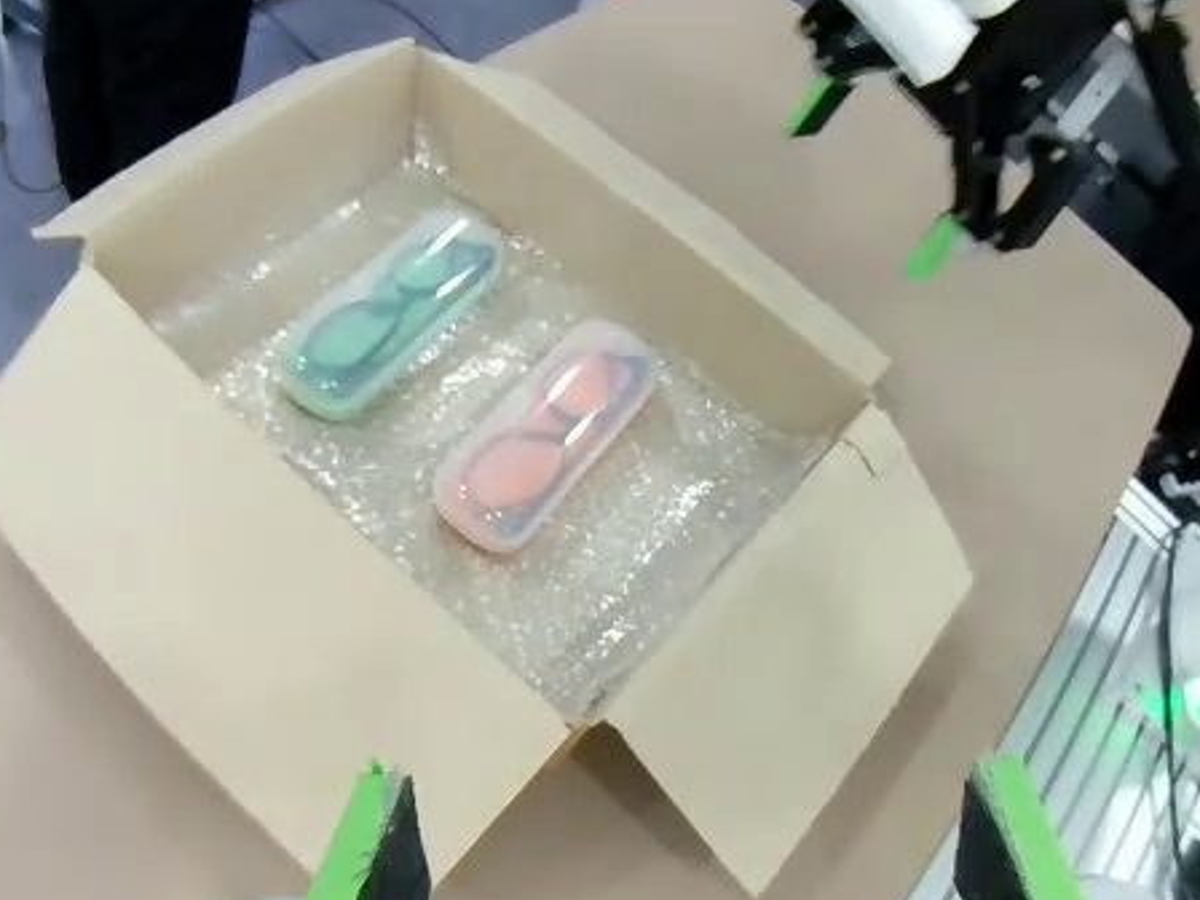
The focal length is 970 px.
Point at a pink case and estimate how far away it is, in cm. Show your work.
Location: (545, 432)
Endpoints: (504, 399), (588, 470)
Apparent span = √((588 - 504)² + (470 - 399)²) = 110 px
Actual span ≈ 6.5 cm
Depth = focal length · actual span / apparent span = 970 · 6.5 / 110 = 57.3 cm
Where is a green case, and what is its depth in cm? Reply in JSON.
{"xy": [389, 312], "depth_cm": 53.4}
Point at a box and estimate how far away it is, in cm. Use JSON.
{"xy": [196, 585], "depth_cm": 40.8}
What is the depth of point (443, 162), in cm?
60.9
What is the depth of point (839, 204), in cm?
73.4
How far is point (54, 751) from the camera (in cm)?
41.4
